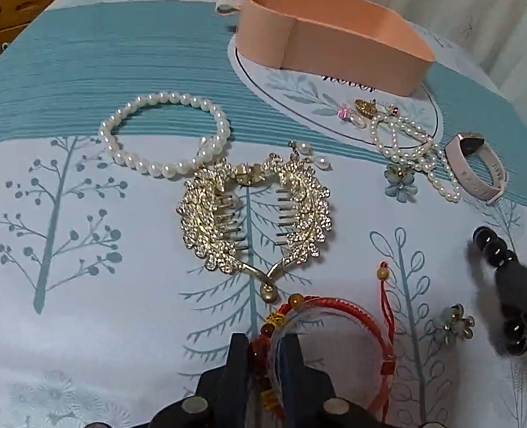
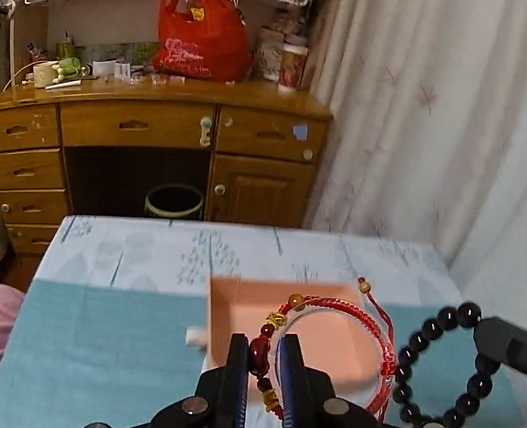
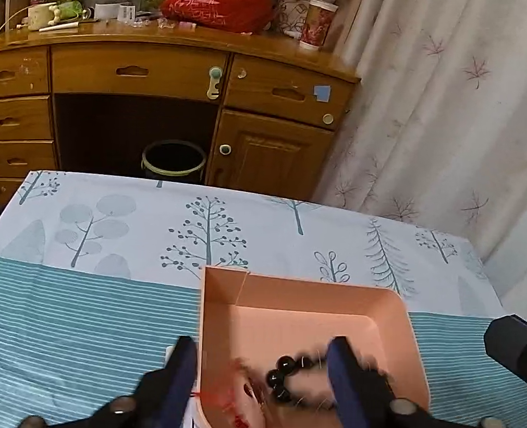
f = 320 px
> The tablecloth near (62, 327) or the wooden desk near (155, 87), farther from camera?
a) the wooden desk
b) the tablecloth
a
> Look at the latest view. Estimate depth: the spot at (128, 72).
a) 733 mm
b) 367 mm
a
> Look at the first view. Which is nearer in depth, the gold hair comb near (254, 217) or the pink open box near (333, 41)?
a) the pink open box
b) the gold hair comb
b
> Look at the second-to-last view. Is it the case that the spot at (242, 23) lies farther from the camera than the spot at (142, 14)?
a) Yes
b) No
b
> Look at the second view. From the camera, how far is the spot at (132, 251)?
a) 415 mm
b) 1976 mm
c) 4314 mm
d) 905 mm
a
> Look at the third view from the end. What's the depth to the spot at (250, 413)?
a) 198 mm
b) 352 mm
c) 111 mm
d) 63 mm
c
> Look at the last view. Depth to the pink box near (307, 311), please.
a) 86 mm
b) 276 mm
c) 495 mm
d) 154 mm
b
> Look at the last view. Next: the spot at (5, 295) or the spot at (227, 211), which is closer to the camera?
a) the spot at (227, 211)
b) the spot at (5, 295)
b
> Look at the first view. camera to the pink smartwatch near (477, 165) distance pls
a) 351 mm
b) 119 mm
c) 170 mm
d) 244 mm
d
